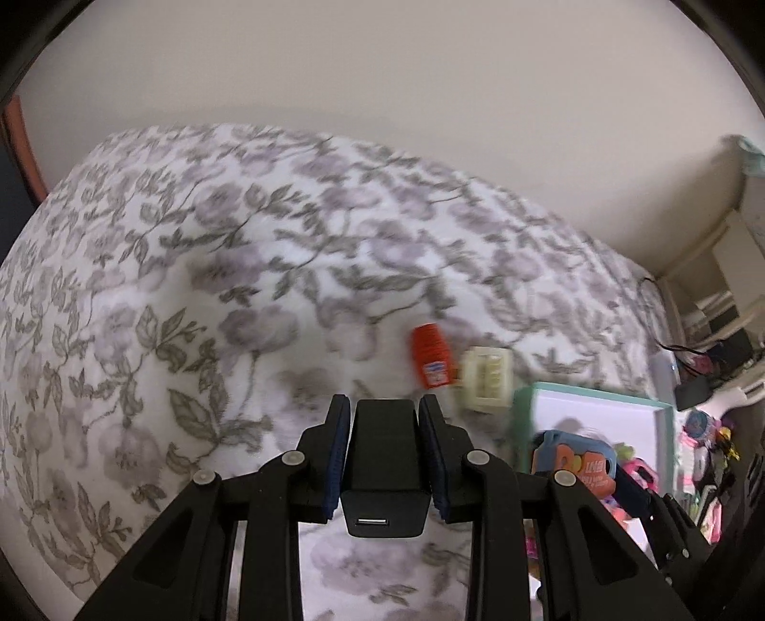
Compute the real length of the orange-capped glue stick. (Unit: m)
0.05m
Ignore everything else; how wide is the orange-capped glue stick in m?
0.03m
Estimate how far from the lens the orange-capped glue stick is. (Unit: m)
0.23m
